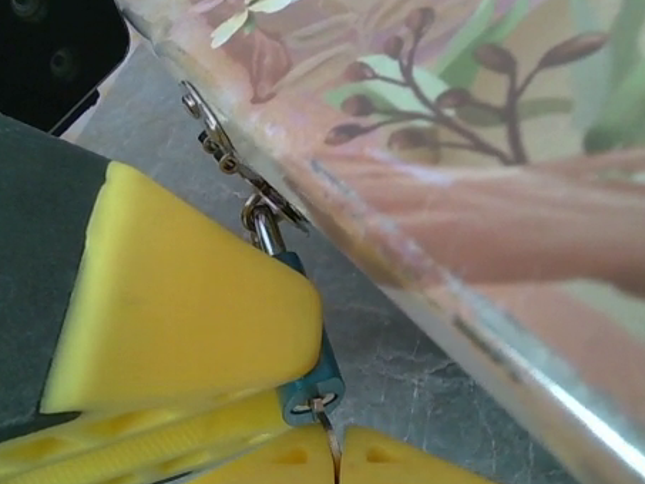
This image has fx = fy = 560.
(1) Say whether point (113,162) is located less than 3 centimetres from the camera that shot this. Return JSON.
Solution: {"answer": false}
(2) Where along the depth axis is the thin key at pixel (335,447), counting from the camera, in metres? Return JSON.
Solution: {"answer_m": 0.08}
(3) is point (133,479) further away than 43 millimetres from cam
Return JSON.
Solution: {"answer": true}
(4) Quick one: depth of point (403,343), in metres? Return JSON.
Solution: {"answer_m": 0.18}
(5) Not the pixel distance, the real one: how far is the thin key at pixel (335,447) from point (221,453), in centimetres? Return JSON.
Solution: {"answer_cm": 3}
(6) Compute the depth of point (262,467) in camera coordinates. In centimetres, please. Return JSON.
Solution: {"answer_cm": 8}
